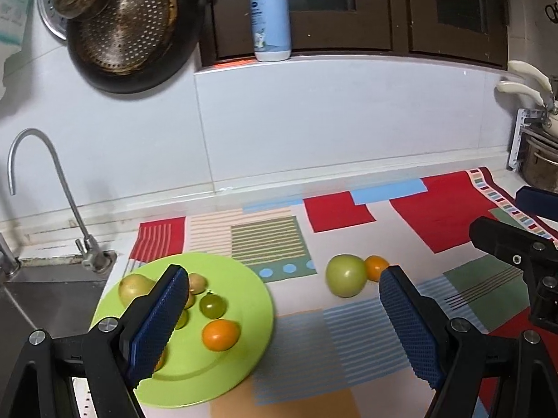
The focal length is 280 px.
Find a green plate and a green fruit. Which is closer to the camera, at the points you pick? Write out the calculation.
Green plate: at (195, 373), depth: about 22.1 cm
Green fruit: at (346, 275), depth: about 28.9 cm
Comparison: 22.1 < 28.9
Closer: green plate
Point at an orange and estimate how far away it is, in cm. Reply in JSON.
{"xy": [220, 334], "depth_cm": 24.0}
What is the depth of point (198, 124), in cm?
42.3
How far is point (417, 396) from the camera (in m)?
0.184
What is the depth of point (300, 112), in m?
0.443
